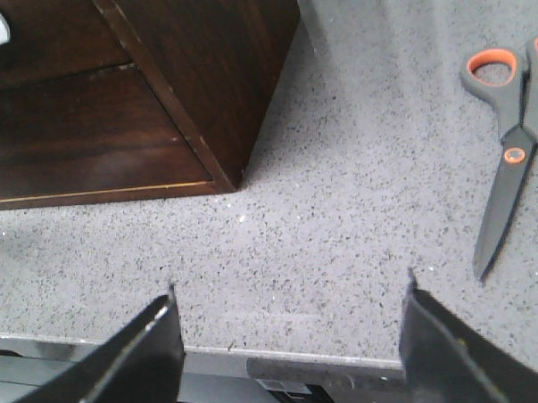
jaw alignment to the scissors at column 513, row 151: right 13 centimeters / up 1 centimeter
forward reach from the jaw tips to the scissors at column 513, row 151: 15 centimeters
